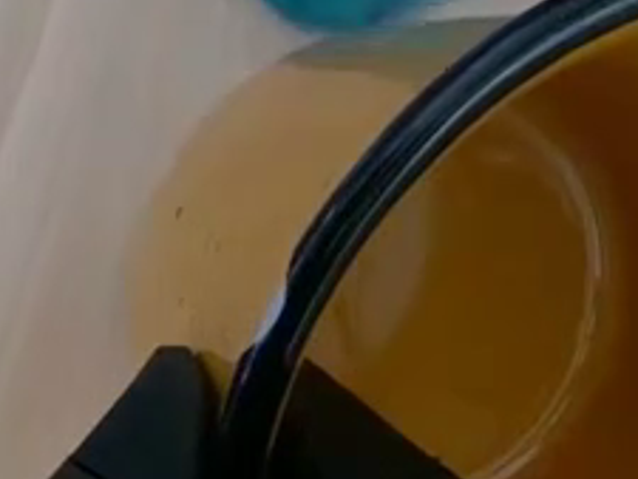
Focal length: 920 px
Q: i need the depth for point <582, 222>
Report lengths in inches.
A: 7.0
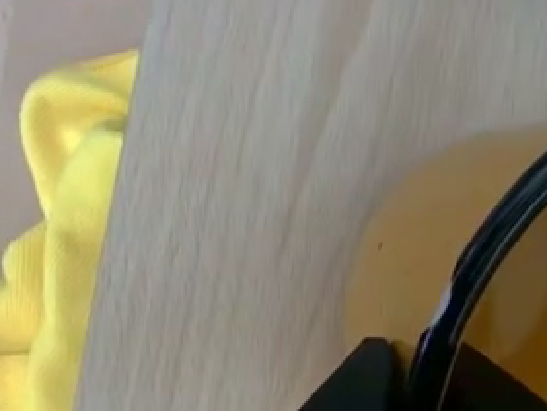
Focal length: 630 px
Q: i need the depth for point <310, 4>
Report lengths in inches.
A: 7.6
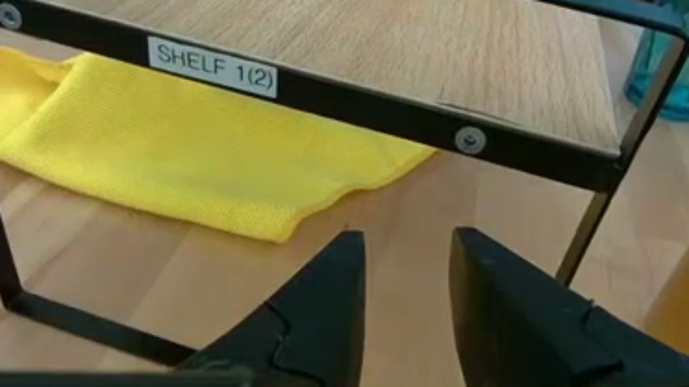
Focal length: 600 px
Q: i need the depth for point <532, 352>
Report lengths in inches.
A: 2.7
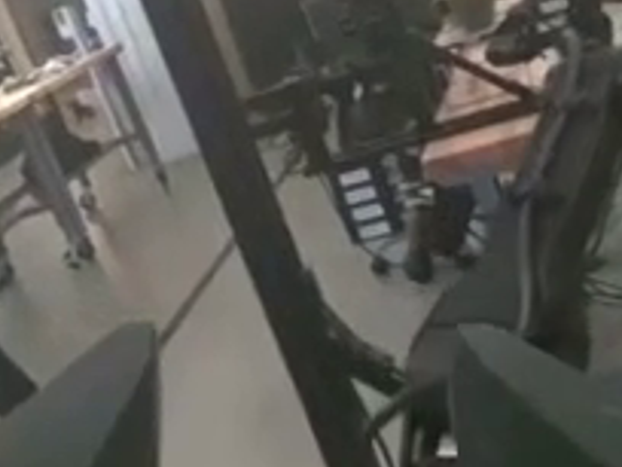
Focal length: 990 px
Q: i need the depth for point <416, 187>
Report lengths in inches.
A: 89.8
